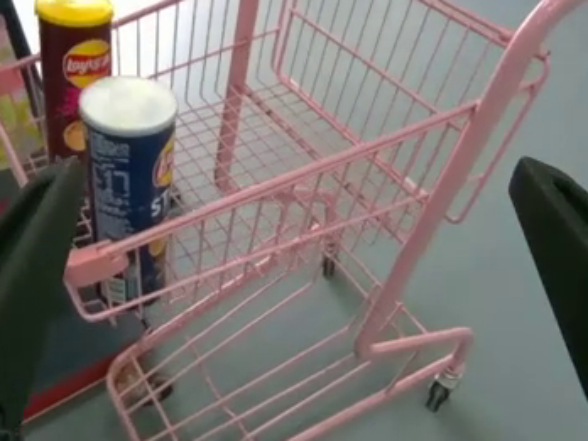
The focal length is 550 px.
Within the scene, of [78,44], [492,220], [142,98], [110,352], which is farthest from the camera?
[492,220]

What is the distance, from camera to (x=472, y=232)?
1.398m

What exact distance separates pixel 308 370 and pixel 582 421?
1.739 ft

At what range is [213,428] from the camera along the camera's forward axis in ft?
3.376

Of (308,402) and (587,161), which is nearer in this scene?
(308,402)

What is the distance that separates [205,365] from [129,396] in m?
0.162

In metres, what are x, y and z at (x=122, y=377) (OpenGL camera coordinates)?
(-0.317, -0.287, -1.002)

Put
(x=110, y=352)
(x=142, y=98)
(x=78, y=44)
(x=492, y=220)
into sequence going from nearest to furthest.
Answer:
(x=142, y=98)
(x=78, y=44)
(x=110, y=352)
(x=492, y=220)

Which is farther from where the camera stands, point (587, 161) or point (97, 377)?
point (587, 161)

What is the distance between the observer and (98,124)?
343 mm

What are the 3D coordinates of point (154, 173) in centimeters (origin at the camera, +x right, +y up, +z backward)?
(-9.9, 3.3, -38.2)

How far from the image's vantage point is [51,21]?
0.451 m

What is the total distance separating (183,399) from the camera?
3.456 ft

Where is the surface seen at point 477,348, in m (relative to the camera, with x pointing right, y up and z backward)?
(0.377, -0.267, -1.204)

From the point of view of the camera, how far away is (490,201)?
146.7 centimetres

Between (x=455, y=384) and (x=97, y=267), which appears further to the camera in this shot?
(x=455, y=384)

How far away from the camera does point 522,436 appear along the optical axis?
1101 millimetres

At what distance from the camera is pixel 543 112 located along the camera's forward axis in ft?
5.667

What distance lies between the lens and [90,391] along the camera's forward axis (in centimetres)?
105.2

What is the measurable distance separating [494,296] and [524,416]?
26.4cm

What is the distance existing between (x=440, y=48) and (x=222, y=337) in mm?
1309

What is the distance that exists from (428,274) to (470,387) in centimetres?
26.5

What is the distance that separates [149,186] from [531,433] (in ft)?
3.285
